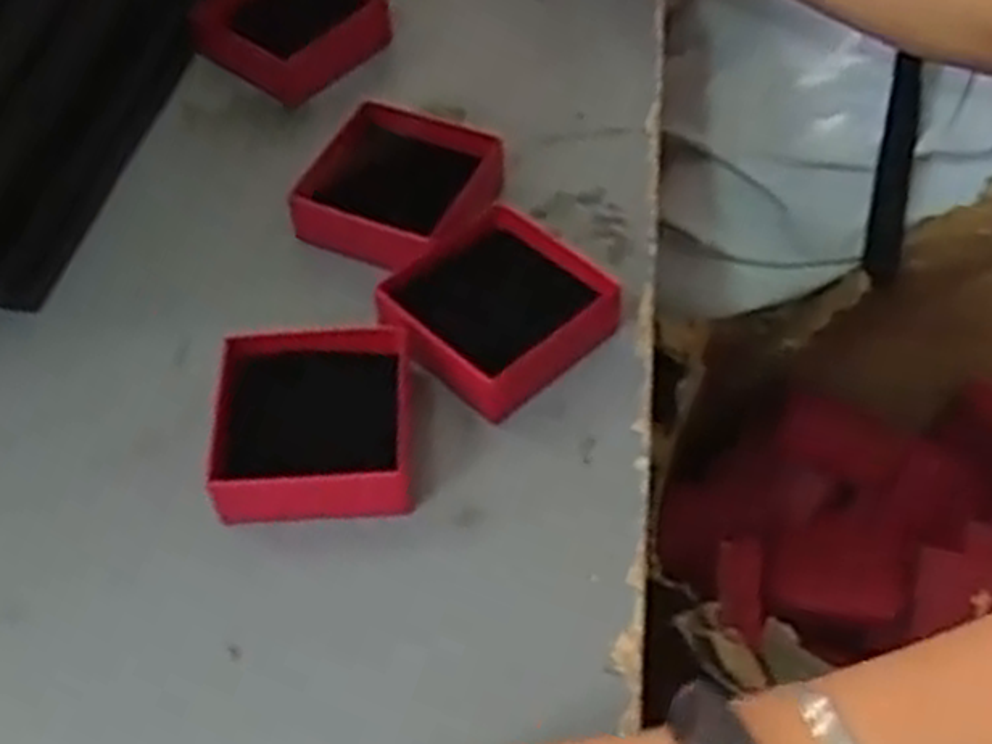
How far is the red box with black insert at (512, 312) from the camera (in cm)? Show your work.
Edges: (422, 367), (574, 249)
Real size: about 9.5 cm
Apparent size = sqrt((574 - 422)^2 + (367 - 249)^2) = 192 px
Focal length: about 1250 px
Depth = focal length * real size / apparent size = 1250 * 9.5 / 192 = 61.8 cm
